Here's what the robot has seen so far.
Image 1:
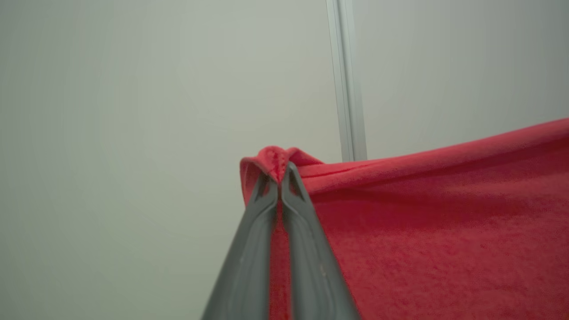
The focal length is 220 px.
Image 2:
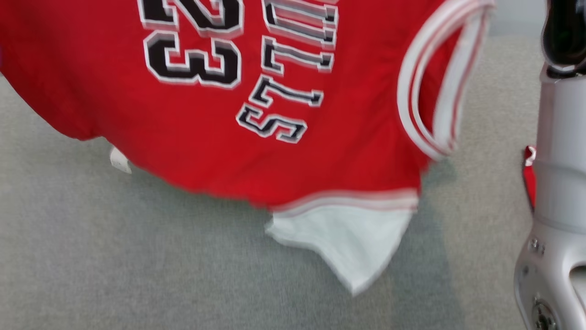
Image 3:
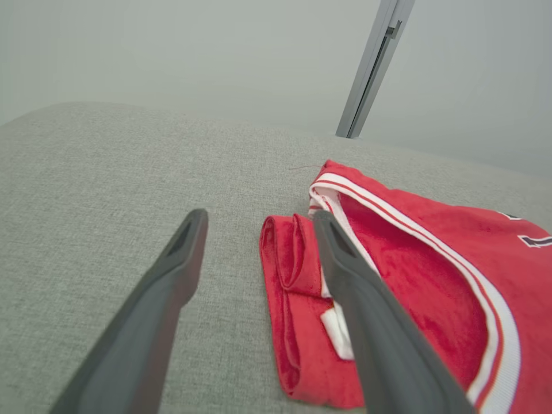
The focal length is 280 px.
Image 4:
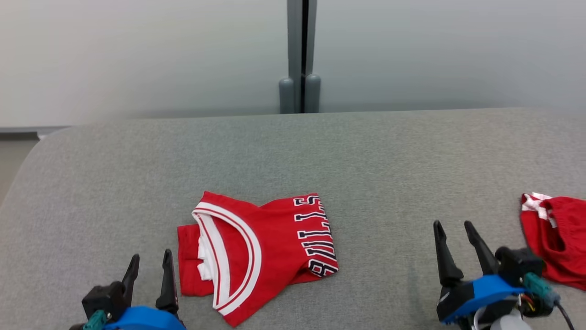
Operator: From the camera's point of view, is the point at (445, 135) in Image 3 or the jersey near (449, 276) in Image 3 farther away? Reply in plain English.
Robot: The point at (445, 135) in Image 3 is further.
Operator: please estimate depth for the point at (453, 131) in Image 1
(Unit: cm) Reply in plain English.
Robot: 57.8 centimeters from the camera.
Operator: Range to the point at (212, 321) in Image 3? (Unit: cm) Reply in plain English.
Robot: Estimated at 15.8 centimeters.
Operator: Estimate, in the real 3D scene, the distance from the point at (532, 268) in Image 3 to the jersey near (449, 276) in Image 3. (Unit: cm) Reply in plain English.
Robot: Roughly 5.3 centimeters in a straight line.
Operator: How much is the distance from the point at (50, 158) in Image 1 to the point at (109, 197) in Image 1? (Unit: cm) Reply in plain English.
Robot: The distance is about 16.5 centimeters.
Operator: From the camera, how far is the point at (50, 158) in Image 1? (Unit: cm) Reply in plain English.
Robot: Somewhere near 48.2 centimeters.
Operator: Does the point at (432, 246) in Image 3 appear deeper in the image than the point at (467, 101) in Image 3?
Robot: no
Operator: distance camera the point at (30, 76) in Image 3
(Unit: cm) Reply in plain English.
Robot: 64.5 centimeters, roughly.
